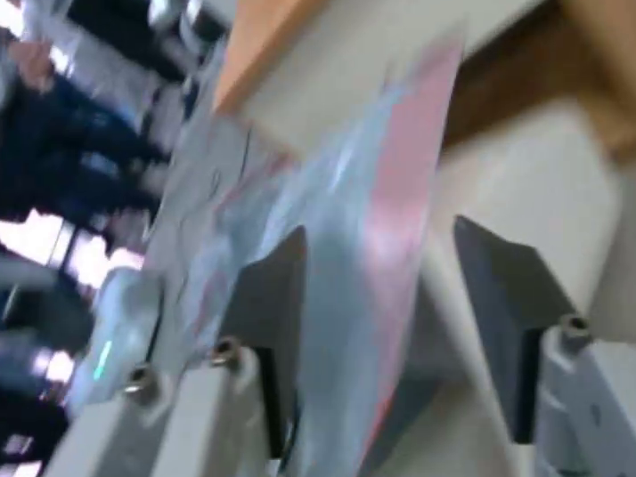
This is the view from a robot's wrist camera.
The z-distance from the camera to pixel (228, 4) is 1163 mm.
The z-distance from the camera to pixel (388, 1) is 412 mm.
The z-distance from the camera to pixel (587, 98) is 535 mm.
The z-distance from the camera to pixel (532, 60) is 621 mm.
The z-distance from the camera to pixel (464, 138) is 690 mm.
The z-distance from the camera to pixel (21, 361) is 1986 mm.
The distance of pixel (587, 98) from pixel (532, 60) is about 111 mm.
Measured point to point, pixel (228, 4) and pixel (21, 361) are 1588 mm apart.
